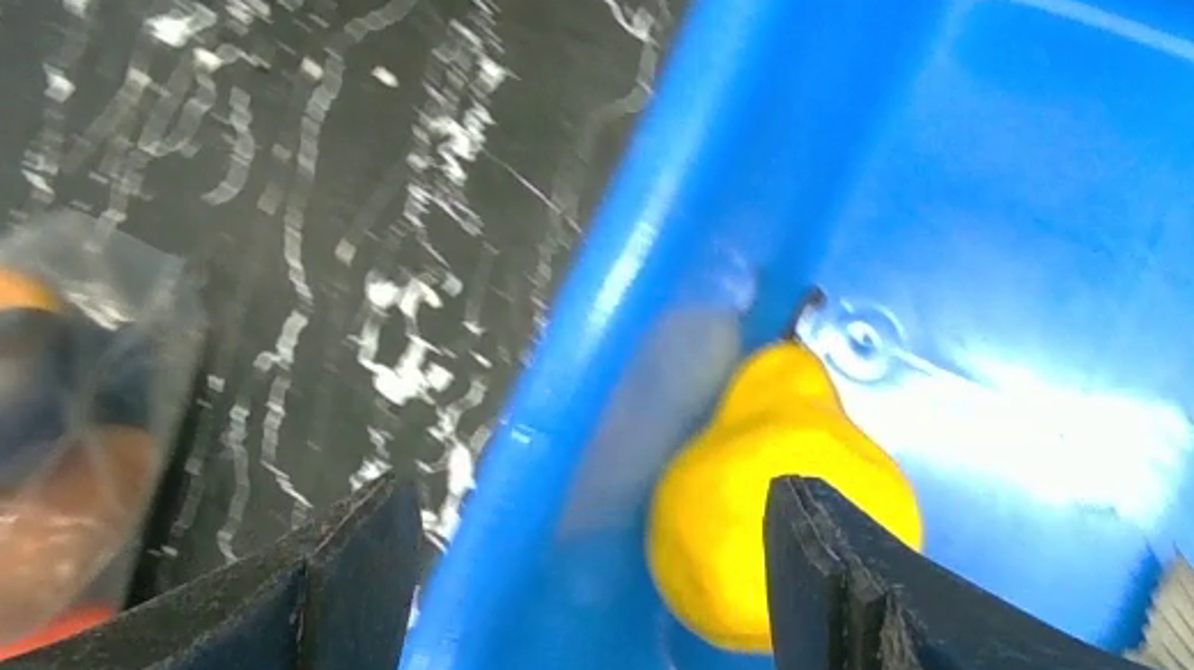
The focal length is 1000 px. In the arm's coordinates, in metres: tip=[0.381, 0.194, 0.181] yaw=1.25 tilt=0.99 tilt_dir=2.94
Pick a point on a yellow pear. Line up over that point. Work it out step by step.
Yellow pear: at (724, 517)
Where the gripper would land: (674, 488)
Error right in the picture ≈ 0.013 m
Error up in the picture ≈ -0.007 m
Picture right, in the arm's axes = (cos(yaw), sin(yaw)) = (cos(1.25), sin(1.25)) = (0.315, 0.949)
Picture up, in the arm's axes = (-sin(yaw), cos(yaw)) = (-0.949, 0.315)
Move = error right × picture right + error up × picture up = 0.013 × (0.315, 0.949) + (-0.007) × (-0.949, 0.315) = (0.011, 0.010) m
New position = tip + move = (0.381, 0.194) + (0.011, 0.010) = (0.392, 0.204) m
Distance to move = √(0.011² + 0.010²) = 0.015 m
Already lined up (within 0.02 m)? 0.015 < 0.02, so yes
